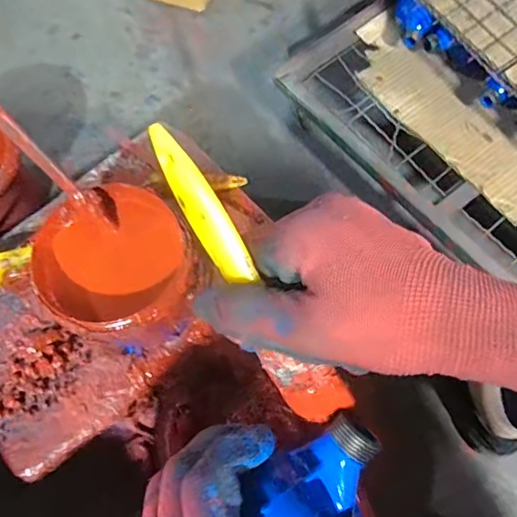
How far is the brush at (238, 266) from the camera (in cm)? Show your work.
Edge pixels: (147, 130), (333, 414)
Real size across the view ≈ 15.7 cm
Size in pixels = √((333 − 147)² + (414 − 130)²) = 339 px
Focal length ≈ 500 px
Distance = focal length × real size ÷ size in pixels = 500 × 15.7 ÷ 339 = 23.2 cm
